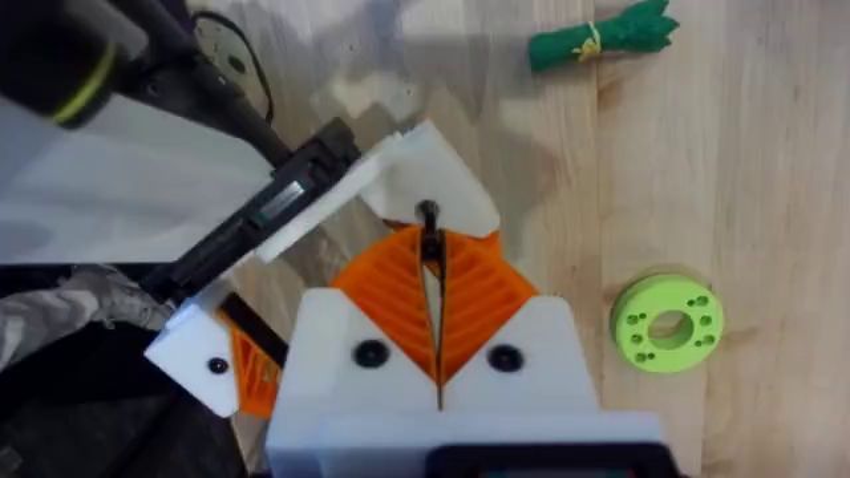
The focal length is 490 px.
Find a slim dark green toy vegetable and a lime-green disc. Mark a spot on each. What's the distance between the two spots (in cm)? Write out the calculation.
Slim dark green toy vegetable: pixel (635, 32), depth ≈ 32.9 cm
Lime-green disc: pixel (666, 294), depth ≈ 39.5 cm
Gap across the image ≈ 19.4 cm
Depth gap = 39.5 - 32.9 = 6.6 cm
Total distance = √(gap across the image² + depth gap²) = √(19.4² + 6.6²) = 20.5 cm
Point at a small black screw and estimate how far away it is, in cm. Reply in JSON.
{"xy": [506, 359], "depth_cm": 11.5}
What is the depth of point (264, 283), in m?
0.42
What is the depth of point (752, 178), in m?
0.38
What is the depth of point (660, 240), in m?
0.40
